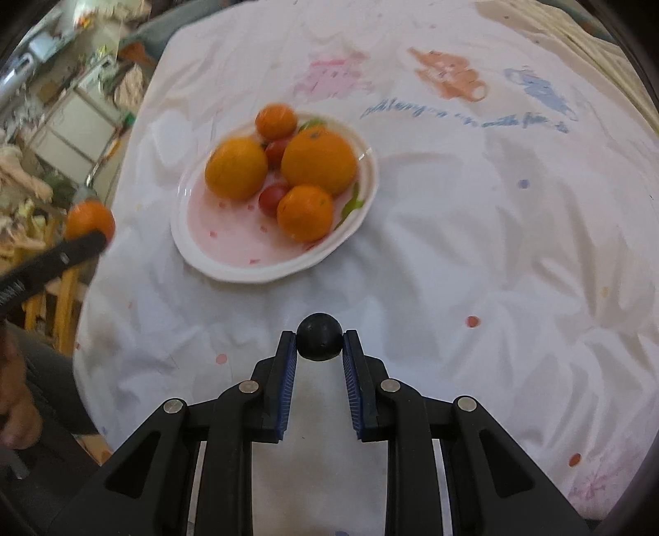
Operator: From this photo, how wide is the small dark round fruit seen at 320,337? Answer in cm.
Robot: About 2.3 centimetres.
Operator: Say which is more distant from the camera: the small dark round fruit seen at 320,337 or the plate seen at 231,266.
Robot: The plate.
